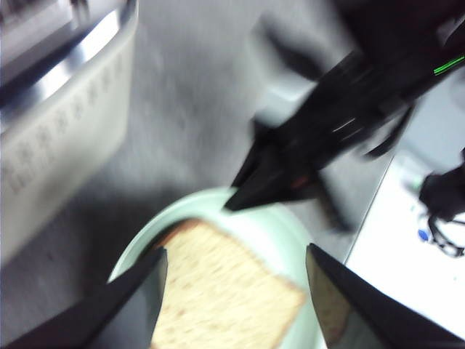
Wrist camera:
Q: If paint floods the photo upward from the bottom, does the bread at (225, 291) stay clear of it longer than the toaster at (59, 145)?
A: no
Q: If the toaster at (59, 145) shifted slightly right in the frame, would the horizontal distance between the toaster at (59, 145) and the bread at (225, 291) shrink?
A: yes
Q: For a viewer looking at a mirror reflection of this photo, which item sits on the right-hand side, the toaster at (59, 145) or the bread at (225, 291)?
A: the toaster
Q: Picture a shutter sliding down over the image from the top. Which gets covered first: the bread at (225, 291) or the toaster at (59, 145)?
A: the toaster
